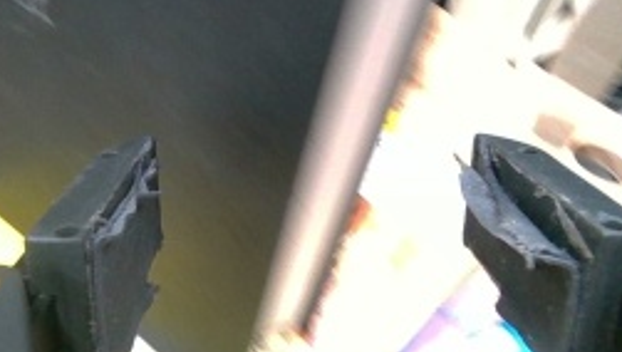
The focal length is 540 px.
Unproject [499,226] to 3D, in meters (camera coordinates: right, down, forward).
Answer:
(0.028, 0.007, 0.084)

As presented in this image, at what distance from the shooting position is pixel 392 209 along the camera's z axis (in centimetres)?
24.4

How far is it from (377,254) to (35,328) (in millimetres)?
171

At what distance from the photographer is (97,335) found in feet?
0.223

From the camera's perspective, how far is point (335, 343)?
18.5 cm

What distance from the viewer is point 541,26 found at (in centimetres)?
39.1

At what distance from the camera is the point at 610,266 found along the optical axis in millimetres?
70

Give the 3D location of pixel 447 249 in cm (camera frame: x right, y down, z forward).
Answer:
(5.7, 3.0, 23.4)

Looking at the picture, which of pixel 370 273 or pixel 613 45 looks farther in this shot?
pixel 613 45

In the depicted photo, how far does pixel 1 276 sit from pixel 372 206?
18.8cm

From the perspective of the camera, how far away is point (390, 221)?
0.237 metres

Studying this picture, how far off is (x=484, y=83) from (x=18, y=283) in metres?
0.449

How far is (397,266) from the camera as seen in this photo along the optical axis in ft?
0.717

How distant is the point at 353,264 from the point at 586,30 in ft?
0.530

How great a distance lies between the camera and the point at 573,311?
72 mm

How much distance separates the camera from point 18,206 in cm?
19.0

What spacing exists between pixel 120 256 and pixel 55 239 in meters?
0.011

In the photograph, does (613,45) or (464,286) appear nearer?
(464,286)

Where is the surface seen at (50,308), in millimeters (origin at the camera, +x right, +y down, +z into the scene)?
(-32, 16, 65)

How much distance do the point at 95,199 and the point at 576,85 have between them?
298mm
